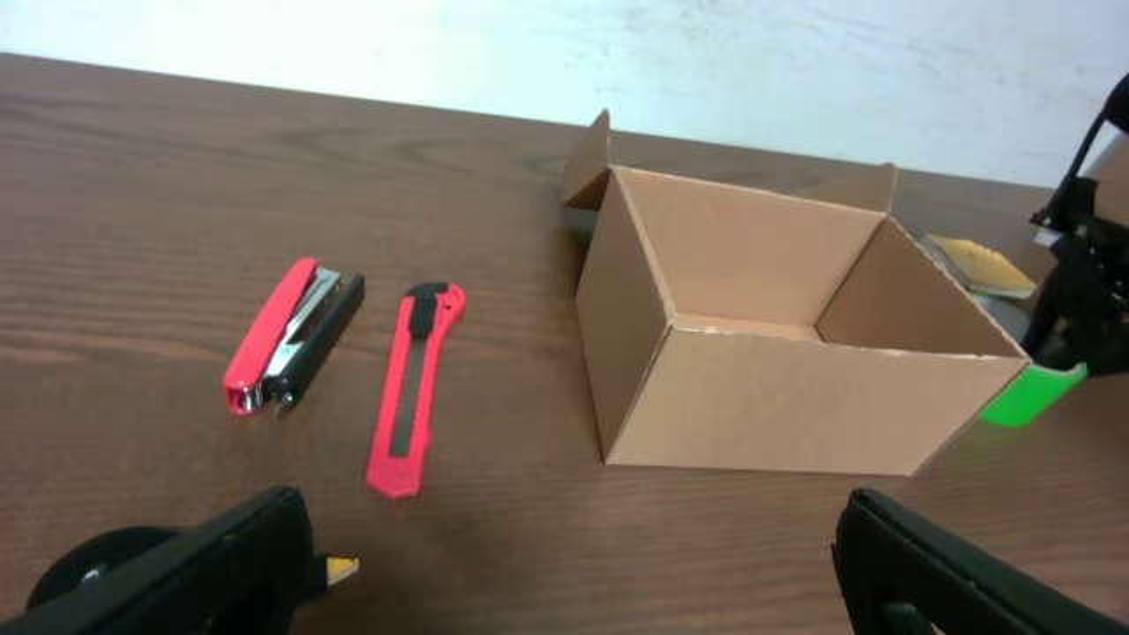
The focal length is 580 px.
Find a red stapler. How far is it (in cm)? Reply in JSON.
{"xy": [307, 311], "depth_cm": 29.8}
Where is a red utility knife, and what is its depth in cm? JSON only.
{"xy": [433, 302], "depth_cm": 34.1}
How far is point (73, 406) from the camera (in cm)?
24.8
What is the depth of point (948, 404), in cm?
28.5
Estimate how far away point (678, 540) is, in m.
0.268
